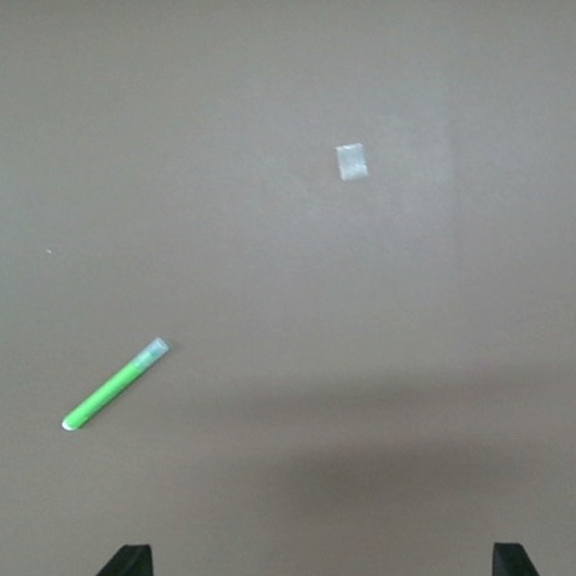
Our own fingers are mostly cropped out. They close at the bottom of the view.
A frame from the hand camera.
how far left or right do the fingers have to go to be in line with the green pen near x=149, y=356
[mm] left 195 millimetres
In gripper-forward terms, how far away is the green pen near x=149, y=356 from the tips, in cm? 40 centimetres
